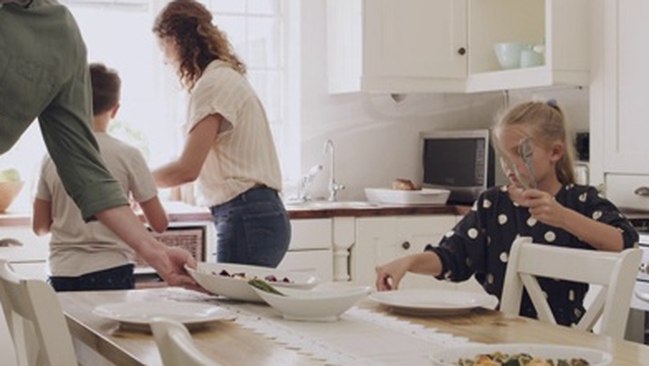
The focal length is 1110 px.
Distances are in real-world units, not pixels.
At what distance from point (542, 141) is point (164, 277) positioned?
949mm

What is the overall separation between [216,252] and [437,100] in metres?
1.77

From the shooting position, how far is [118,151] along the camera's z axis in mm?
2943

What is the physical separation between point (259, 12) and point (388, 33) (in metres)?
0.61

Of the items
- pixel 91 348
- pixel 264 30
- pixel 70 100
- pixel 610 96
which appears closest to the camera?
pixel 91 348

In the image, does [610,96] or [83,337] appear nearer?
[83,337]

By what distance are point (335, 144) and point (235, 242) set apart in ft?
5.25

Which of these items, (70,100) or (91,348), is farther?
(70,100)

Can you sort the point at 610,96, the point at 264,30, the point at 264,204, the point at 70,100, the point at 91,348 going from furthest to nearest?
the point at 264,30
the point at 610,96
the point at 264,204
the point at 70,100
the point at 91,348

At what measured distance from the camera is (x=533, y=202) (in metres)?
2.28

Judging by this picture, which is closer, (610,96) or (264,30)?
(610,96)

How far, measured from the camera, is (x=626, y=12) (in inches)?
156

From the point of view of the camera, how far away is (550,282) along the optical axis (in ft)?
8.31

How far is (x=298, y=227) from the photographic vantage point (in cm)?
402

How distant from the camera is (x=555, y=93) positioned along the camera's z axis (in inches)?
185

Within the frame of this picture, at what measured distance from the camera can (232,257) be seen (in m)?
3.22

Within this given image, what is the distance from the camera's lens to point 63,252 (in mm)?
2933

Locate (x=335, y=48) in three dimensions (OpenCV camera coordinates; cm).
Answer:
(4, -56, 465)

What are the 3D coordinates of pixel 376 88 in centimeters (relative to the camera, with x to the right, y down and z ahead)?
(21, -38, 449)

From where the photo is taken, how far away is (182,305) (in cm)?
202

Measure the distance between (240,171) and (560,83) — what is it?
149 cm

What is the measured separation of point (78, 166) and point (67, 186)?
0.06 m

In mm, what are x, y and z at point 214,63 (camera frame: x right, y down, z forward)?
(-320, -346, 3198)
